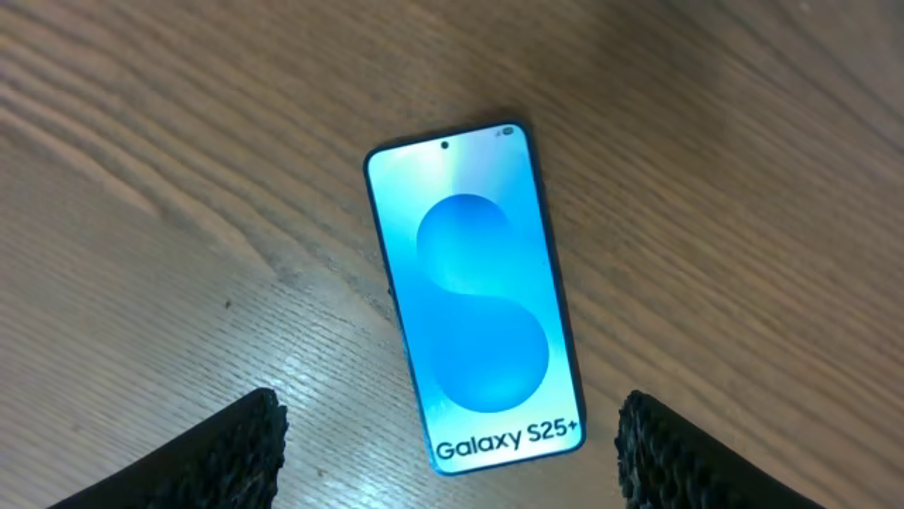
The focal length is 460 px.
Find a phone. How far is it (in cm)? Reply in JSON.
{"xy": [454, 181], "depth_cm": 20.4}
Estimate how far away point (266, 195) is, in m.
0.211
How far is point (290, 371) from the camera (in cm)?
22.0
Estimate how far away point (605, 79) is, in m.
0.210
